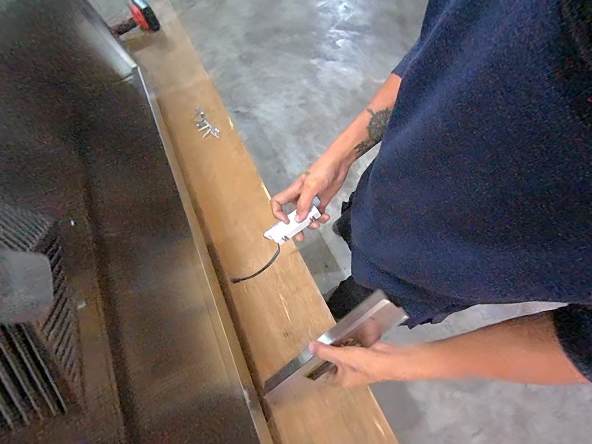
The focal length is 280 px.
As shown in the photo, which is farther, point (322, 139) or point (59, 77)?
point (322, 139)

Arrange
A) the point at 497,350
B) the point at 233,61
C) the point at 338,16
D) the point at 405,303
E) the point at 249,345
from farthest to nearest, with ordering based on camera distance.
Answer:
1. the point at 338,16
2. the point at 233,61
3. the point at 249,345
4. the point at 405,303
5. the point at 497,350

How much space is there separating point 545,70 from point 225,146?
2.134 ft

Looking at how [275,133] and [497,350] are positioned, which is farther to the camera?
[275,133]

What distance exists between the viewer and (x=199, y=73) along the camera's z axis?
0.873 metres

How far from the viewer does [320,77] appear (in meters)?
1.726

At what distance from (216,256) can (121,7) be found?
244.3 cm

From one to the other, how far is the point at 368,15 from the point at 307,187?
6.632ft

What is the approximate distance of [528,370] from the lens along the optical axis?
315 millimetres

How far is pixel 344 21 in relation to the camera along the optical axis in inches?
75.28

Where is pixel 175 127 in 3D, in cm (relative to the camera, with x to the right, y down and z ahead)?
(-32.8, -25.7, 75.2)

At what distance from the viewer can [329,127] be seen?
1.606 m

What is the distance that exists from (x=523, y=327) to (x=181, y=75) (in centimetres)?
99.5

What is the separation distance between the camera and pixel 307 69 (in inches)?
69.14

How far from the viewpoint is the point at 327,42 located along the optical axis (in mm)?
1869

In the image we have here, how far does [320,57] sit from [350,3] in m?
0.584

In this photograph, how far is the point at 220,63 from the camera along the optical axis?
1.738m

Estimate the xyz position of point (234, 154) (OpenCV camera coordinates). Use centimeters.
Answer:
(-16.6, -18.1, 74.8)

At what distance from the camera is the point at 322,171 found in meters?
0.443

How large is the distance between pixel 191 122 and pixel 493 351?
816 mm

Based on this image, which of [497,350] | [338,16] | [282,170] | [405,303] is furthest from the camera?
[338,16]

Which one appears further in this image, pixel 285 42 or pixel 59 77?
pixel 285 42

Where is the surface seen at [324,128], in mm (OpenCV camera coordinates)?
(162, -542, 1602)
